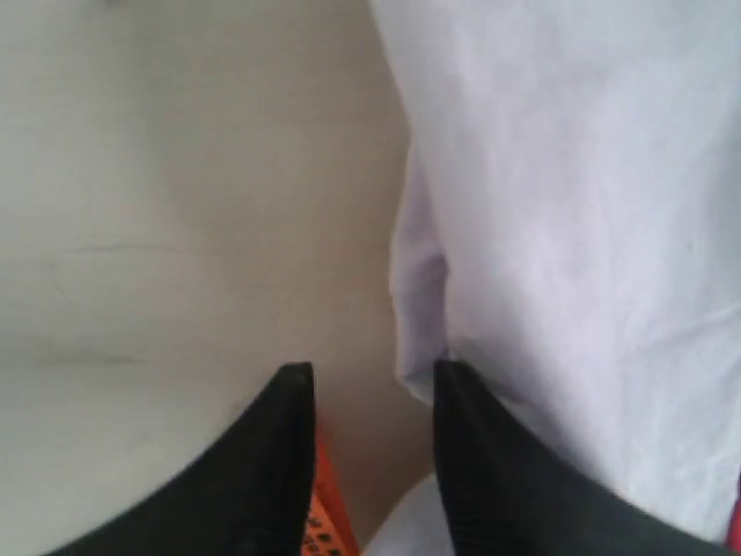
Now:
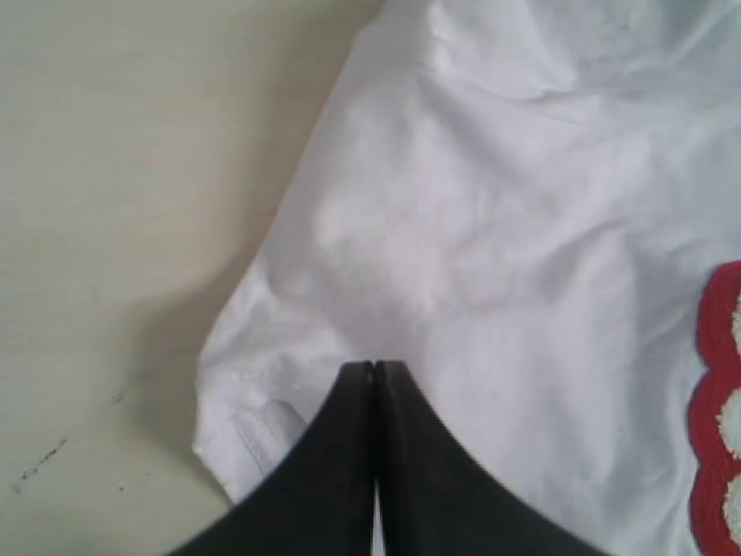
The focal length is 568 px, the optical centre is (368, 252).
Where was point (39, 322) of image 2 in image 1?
out of view
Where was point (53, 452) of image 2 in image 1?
out of view
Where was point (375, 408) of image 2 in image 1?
on the gripper
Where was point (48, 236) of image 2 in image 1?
out of view
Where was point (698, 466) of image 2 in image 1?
out of view
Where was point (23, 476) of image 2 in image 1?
out of view
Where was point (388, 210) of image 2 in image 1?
out of view
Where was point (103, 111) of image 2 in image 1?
out of view
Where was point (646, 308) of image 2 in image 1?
out of view
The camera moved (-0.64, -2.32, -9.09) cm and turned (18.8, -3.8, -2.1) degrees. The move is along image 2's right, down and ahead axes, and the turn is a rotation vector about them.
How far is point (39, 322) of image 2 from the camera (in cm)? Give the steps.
Match in image 1: out of view, so can't triangulate
Depth ~ 22.5 cm
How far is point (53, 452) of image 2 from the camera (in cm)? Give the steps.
Match in image 1: out of view, so can't triangulate
Depth ~ 22.5 cm
